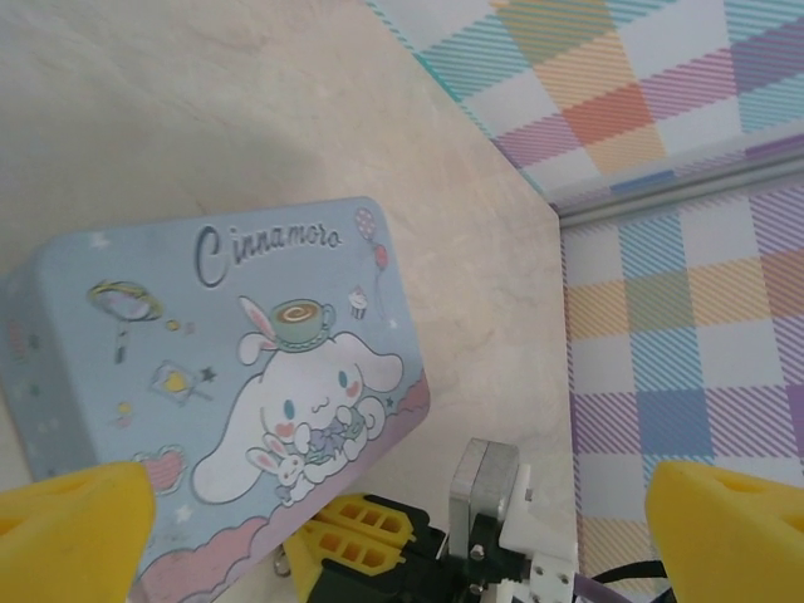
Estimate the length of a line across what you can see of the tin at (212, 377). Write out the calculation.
Physical size ≈ 12.5 cm
Opposite edges: (172, 222), (260, 557)
Size in the image = √((260 - 172)² + (557 - 222)²) = 346 px
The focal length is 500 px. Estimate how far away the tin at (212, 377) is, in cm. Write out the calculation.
Distance = focal length × physical size / size in the image = 500 × 12.5 / 346 = 18.1 cm
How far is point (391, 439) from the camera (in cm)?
25.1
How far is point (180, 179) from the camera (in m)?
0.262
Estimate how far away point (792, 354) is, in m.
0.621
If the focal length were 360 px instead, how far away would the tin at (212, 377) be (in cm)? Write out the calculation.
Distance = focal length × physical size / size in the image = 360 × 12.5 / 346 = 13.0 cm
